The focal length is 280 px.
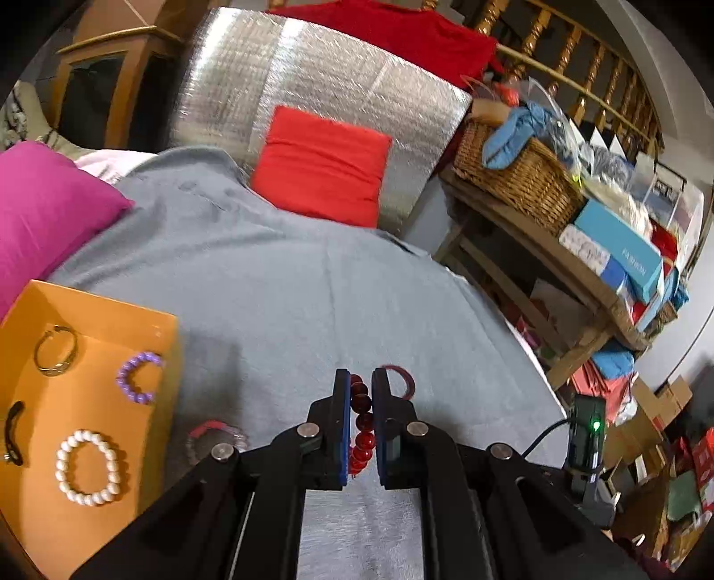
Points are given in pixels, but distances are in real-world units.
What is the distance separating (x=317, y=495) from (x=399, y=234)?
1.031m

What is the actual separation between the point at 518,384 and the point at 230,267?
529 millimetres

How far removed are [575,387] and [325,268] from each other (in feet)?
3.489

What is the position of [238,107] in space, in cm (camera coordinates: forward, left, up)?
(66.4, 38.8, 65.6)

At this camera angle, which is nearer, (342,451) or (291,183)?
(342,451)

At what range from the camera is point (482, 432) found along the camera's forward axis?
305 millimetres

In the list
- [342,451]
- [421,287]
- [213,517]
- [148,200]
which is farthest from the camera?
[421,287]

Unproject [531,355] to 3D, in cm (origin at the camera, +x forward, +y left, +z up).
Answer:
(56.4, -42.8, -11.9)

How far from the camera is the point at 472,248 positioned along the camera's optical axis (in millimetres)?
1052

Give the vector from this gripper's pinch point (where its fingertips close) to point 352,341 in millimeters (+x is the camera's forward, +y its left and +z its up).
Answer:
(215, 4, -10)

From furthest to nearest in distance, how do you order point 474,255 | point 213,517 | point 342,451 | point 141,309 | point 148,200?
point 474,255
point 148,200
point 141,309
point 342,451
point 213,517

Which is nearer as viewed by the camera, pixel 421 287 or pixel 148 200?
pixel 148 200

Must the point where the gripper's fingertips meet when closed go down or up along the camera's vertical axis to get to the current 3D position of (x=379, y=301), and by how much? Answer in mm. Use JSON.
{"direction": "up", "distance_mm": 42}

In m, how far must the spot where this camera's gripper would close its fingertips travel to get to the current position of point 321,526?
0.143

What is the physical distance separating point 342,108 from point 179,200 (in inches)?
25.49

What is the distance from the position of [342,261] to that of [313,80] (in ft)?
2.208

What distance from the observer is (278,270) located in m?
0.408

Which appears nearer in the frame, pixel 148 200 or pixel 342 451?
pixel 342 451

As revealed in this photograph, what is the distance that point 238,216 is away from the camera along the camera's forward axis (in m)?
0.474

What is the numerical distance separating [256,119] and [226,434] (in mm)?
918

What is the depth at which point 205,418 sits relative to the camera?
199 millimetres

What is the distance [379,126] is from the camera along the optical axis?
80.4 cm

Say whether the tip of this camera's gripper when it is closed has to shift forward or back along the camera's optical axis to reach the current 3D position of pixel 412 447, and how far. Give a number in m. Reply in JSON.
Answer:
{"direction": "back", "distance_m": 0.056}

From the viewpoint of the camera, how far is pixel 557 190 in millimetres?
568

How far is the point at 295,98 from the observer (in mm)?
692

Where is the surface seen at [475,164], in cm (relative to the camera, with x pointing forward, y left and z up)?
(67.4, -35.1, 41.7)

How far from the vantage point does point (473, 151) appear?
0.679 metres
